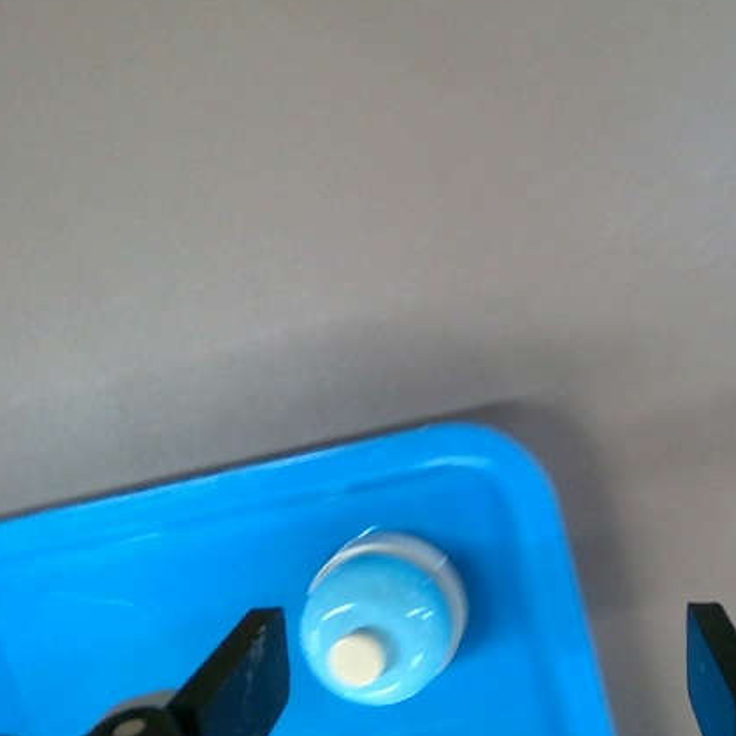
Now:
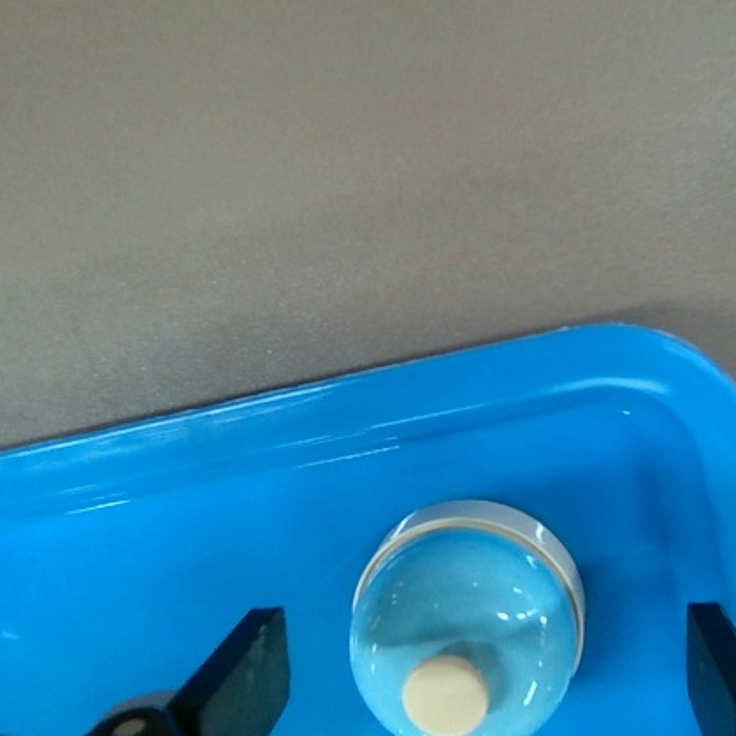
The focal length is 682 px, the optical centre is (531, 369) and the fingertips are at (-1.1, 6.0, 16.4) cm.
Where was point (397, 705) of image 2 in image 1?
[328, 667]
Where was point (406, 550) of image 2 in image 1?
[341, 565]
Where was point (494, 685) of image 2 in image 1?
[389, 652]
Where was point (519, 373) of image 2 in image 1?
[404, 454]
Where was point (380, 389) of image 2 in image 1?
[322, 463]
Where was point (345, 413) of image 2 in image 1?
[301, 478]
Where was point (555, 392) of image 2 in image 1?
[430, 465]
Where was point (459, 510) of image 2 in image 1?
[376, 539]
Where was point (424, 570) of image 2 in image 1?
[350, 579]
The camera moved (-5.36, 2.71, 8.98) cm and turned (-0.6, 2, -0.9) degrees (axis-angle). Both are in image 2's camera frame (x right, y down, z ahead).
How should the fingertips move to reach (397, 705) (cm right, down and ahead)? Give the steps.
Match in image 1: (328, 667)
Lens distortion: small
Corrected for the turn = (328, 667) rotated by (0.6, -2, 0.9) degrees = (298, 658)
Disparity in x = 298 - 397 = -99 px
Pixels from centre = 298 - 531 = -233 px
Depth = (focal length * move right - pixels from centre * move ahead) / disparity = (682 * (-5.36) - (-233) * 8.98) / (-99) = (-3655.52 - (-2092.34)) / (-99) = -1563.18 / (-99) = 15.8 cm
Right of the camera = (x - centre x) * depth / focal length = (397 - 531) * 15.8 / 682 = -3.1 cm
Down from the camera = (y - centre y) * depth / focal length = (705 - 369) * 15.8 / 682 = 7.8 cm
Offset = (right, down, depth) - fingertips = (-3.1, 7.8, 15.8) - (-1.1, 6.0, 16.4) = (-2.0, 1.8, -0.6) cm
If I closed now, would that point be between the fingertips? no
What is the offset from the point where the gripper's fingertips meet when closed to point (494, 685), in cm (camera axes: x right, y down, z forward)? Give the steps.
Match in image 1: (389, 652)
Lens distortion: small
Corrected for the turn = (389, 652) rotated by (0.6, -2, 0.9) degrees = (360, 643)
Disparity in x = 360 - 494 = -134 px
Pixels from centre = 360 - 531 = -171 px
Depth = (focal length * move right - pixels from centre * move ahead) / disparity = (682 * (-5.36) - (-171) * 8.98) / (-134) = (-3655.52 - (-1535.58)) / (-134) = -2119.94 / (-134) = 15.8 cm
Right of the camera = (x - centre x) * depth / focal length = (494 - 531) * 15.8 / 682 = -0.9 cm
Down from the camera = (y - centre y) * depth / focal length = (685 - 369) * 15.8 / 682 = 7.3 cm
Offset = (right, down, depth) - fingertips = (-0.9, 7.3, 15.8) - (-1.1, 6.0, 16.4) = (0.2, 1.3, -0.6) cm
If I closed now, would that point be between the fingertips? maybe
